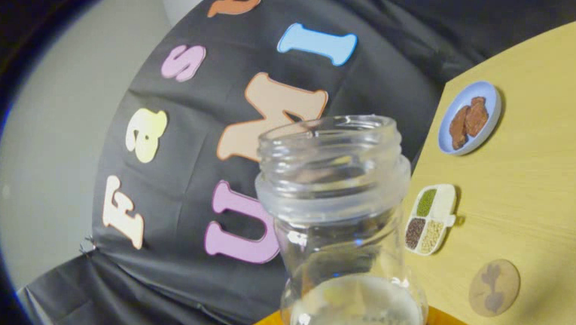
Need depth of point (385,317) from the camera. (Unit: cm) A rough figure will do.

7cm

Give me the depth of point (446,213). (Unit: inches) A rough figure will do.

13in

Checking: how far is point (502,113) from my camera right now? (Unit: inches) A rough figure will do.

12in

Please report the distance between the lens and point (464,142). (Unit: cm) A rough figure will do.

39cm

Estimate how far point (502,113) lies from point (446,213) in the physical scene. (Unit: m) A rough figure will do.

0.24m

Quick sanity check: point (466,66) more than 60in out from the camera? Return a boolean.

false

